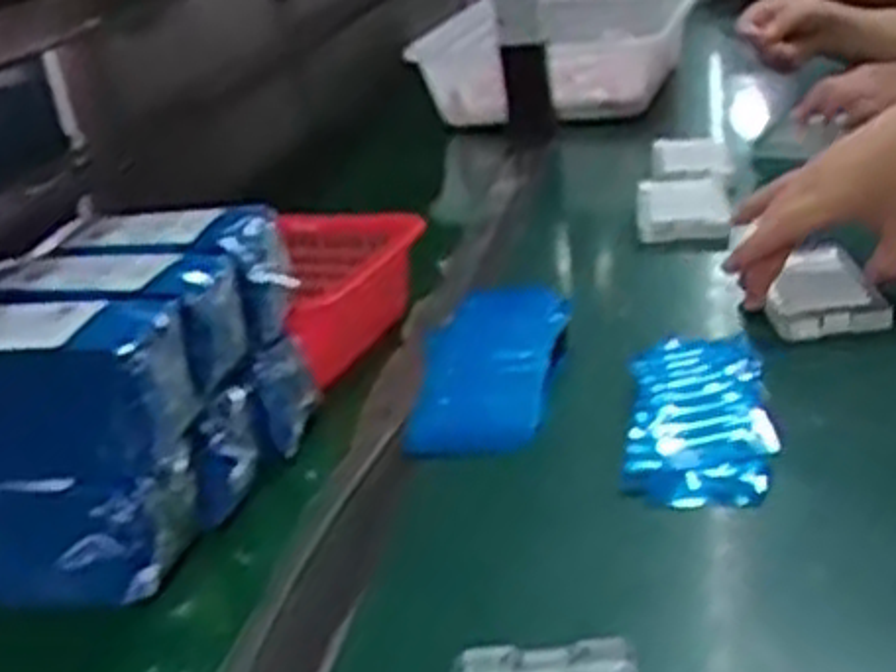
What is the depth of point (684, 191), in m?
0.972
